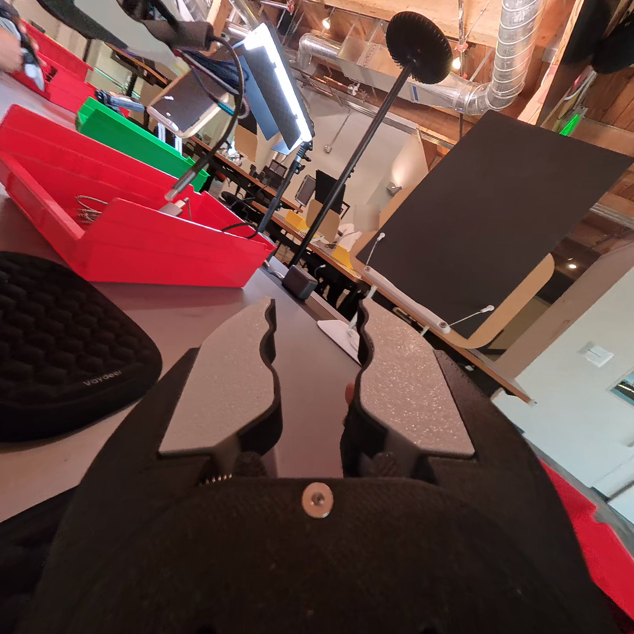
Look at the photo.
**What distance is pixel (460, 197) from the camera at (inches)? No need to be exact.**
22 in.

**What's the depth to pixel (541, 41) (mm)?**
2262 mm.

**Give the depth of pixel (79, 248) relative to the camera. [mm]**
255 mm.

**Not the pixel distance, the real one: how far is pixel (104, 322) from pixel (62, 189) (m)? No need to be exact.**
0.28 m.

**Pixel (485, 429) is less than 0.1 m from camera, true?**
Yes.

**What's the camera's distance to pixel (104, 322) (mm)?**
229 mm.

